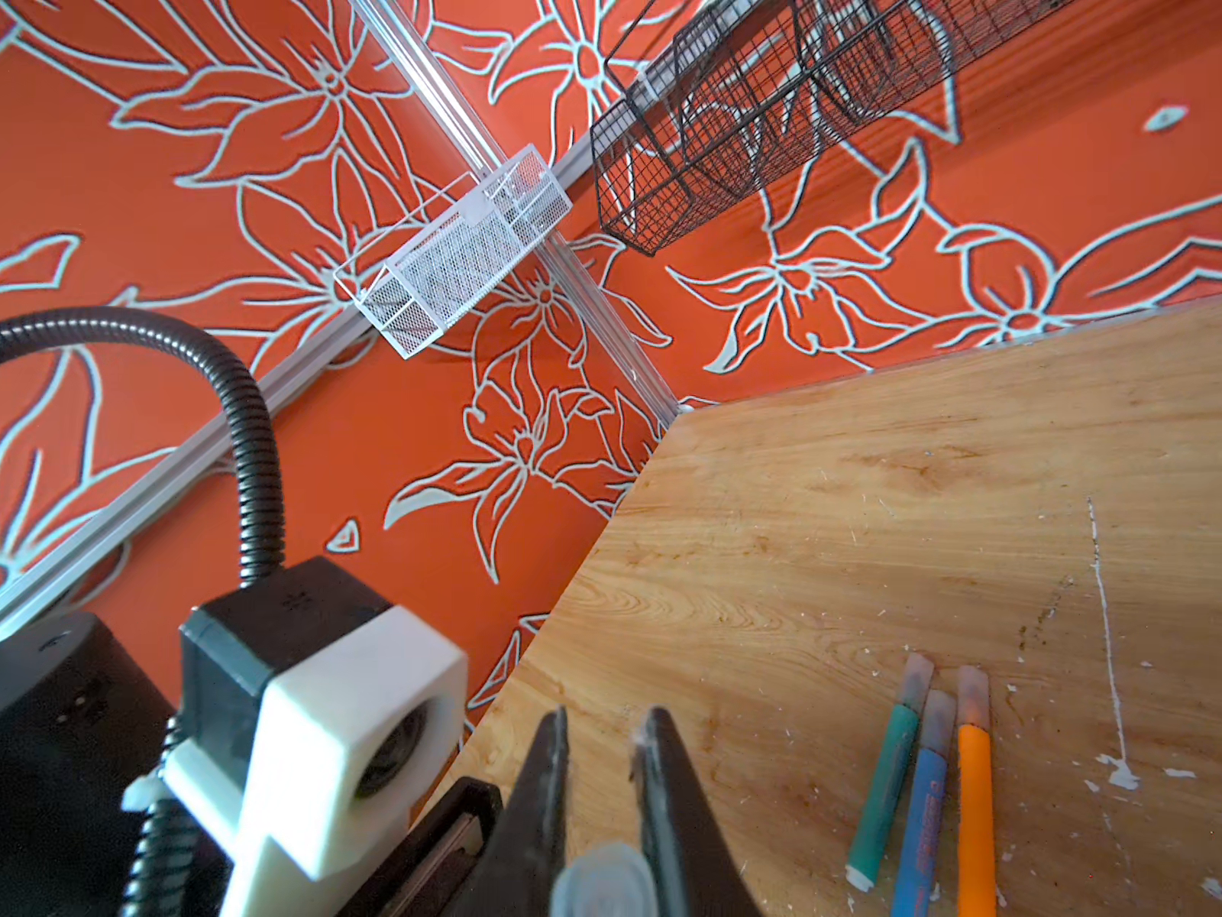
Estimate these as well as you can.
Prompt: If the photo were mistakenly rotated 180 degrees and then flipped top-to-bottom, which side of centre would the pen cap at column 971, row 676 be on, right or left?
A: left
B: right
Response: A: left

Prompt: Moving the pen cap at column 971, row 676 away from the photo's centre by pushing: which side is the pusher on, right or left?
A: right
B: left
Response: B: left

